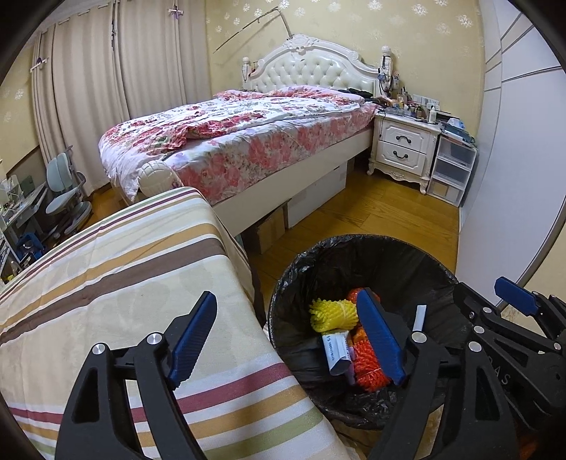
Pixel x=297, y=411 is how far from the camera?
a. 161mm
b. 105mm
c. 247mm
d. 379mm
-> b
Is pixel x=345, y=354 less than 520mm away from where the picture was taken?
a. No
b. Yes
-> b
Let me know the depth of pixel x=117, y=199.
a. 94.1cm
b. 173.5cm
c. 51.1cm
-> b
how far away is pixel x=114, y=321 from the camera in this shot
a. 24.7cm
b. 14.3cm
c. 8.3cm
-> b
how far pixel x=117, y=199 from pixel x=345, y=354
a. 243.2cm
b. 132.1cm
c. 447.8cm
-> a
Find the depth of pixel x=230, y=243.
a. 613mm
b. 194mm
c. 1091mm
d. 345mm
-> d
